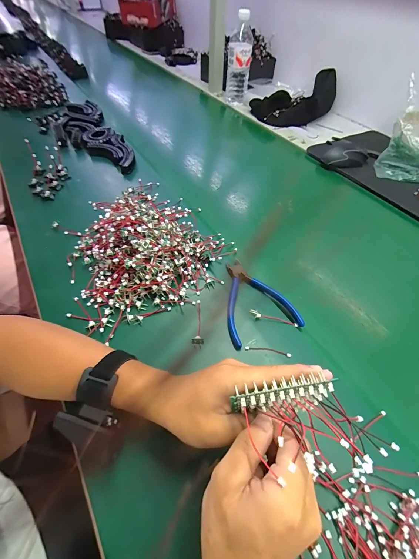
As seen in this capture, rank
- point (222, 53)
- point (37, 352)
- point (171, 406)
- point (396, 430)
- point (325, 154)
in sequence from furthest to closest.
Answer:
point (222, 53), point (325, 154), point (396, 430), point (37, 352), point (171, 406)

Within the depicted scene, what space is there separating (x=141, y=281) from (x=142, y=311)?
43mm

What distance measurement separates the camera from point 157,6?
1.371 m

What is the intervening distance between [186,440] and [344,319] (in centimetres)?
40.9

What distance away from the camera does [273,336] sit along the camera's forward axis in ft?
1.241

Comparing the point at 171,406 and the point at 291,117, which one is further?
the point at 291,117

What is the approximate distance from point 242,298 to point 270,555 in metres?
0.271

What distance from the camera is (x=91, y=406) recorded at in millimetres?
259

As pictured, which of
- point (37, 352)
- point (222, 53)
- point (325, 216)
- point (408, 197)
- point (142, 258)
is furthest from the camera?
point (222, 53)

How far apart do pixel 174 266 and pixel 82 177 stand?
0.375m

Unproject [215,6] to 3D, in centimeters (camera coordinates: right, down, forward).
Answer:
(1.9, -84.6, 81.2)

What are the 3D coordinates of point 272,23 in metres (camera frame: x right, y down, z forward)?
(0.247, -0.996, 1.019)

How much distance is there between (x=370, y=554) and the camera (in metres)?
0.223

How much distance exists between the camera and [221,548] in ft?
0.550

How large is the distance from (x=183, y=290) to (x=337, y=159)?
52.6 cm

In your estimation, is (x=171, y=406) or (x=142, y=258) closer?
(x=171, y=406)

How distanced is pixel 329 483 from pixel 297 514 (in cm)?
13.2

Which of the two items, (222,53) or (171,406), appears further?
(222,53)

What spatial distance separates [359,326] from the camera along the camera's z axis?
0.504m

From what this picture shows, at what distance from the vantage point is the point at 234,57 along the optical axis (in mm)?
813

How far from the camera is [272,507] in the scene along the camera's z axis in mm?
159

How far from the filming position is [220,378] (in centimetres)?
21.9

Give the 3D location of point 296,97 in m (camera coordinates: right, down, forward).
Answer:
(0.307, -0.641, 0.925)
